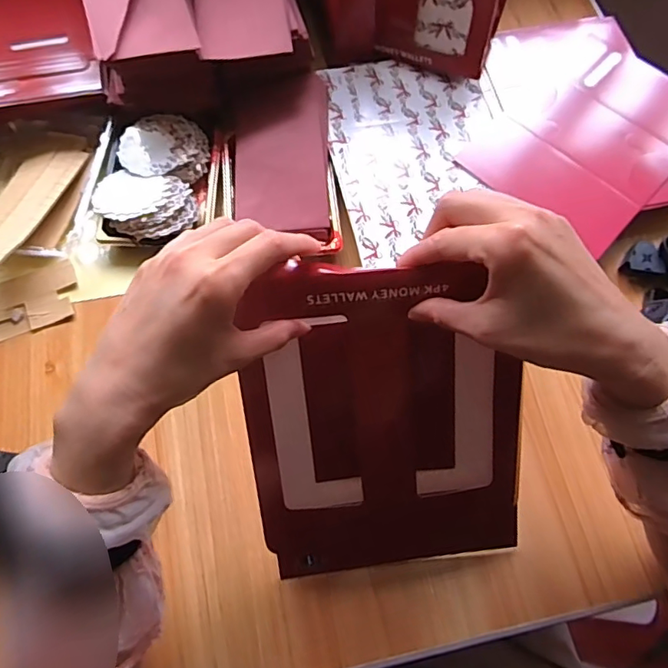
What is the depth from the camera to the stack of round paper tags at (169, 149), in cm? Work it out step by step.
Edge pixels: (116, 152), (210, 152)
True size parallel to the image plane ≈ 10.0 cm
Size in the image = 210 - 116 = 94 px
Focal length ≈ 520 px
Depth = focal length × true size / size in the image = 520 × 10.0 / 94 = 55.3 cm
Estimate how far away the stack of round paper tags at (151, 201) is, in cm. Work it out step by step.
Edge pixels: (91, 201), (198, 212)
True size parallel to the image plane ≈ 10.7 cm
Size in the image = √((198 - 91)² + (212 - 201)²) = 108 px
Depth = focal length × true size / size in the image = 520 × 10.7 / 108 = 51.5 cm
